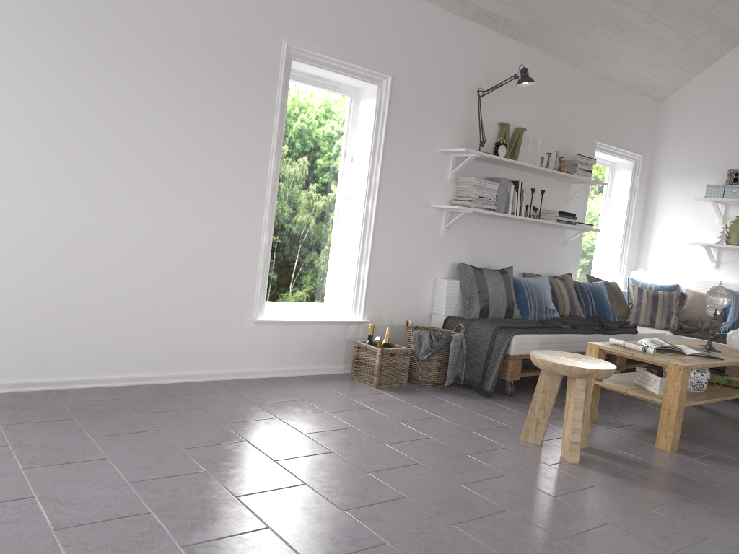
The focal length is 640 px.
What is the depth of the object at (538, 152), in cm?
528.1
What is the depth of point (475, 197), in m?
4.89
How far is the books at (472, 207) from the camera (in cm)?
490.0
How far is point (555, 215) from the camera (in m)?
5.50
